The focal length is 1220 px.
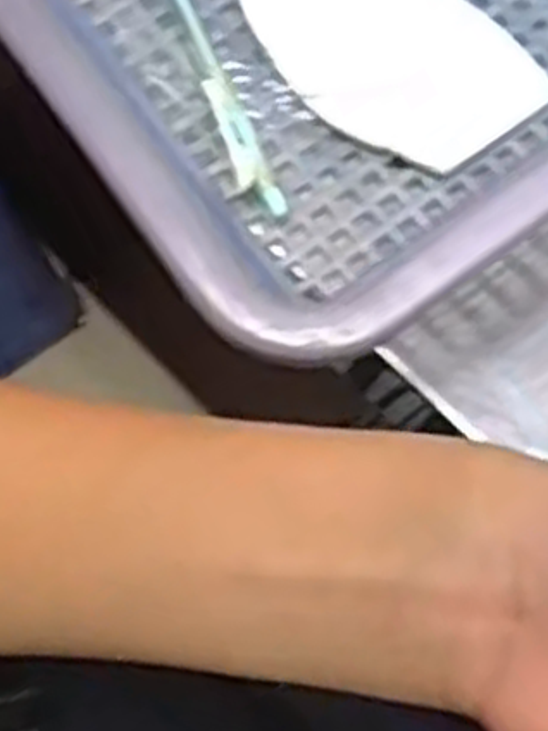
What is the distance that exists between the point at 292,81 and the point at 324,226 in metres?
0.05

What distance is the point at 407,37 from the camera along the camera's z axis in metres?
0.41

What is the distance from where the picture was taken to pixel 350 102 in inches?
16.19

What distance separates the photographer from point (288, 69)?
1.361ft

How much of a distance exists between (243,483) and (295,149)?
0.595 feet

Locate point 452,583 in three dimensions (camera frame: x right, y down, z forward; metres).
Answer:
(0.035, 0.042, 0.242)

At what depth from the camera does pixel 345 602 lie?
253 mm

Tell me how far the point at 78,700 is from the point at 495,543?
6.01 inches

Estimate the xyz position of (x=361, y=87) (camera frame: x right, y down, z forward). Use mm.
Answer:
(30, -96, 412)

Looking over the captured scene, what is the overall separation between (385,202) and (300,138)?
0.123 ft

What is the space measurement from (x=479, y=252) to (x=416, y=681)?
117 millimetres

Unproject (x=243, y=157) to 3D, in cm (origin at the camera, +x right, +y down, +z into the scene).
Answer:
(-1.0, -6.9, 40.2)

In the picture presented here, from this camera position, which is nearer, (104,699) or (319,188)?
(104,699)

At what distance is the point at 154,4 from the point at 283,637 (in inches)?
10.12

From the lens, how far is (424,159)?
40.2 cm

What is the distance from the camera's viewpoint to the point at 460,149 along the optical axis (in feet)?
1.31

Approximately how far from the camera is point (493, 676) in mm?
244

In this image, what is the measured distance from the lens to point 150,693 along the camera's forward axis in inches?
13.90

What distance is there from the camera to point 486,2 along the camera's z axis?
42.2 cm
